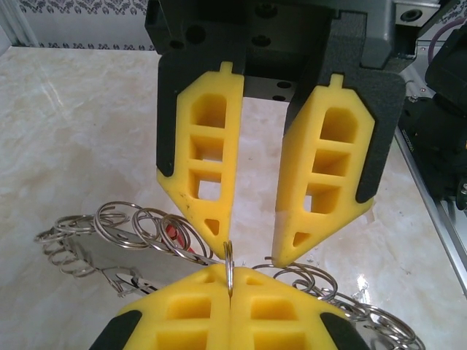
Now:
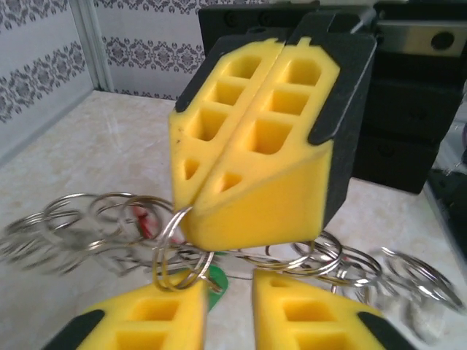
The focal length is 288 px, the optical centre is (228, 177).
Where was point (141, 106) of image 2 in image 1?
[68, 59]
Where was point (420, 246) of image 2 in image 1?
[383, 183]
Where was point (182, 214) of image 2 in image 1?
moved
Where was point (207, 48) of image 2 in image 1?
moved
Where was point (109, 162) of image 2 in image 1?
[31, 131]
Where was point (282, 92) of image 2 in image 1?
moved
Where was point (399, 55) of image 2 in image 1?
moved
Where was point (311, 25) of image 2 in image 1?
moved
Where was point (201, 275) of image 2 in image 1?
on the gripper
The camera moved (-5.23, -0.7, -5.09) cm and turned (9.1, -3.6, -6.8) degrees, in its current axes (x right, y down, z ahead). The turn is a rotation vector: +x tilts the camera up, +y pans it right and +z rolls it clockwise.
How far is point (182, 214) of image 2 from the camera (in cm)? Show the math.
Match in image 1: it moved, so can't triangulate
Depth ≈ 6.8 cm
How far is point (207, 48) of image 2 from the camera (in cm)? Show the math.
Match in image 1: it moved, so can't triangulate
Depth ≈ 12.6 cm
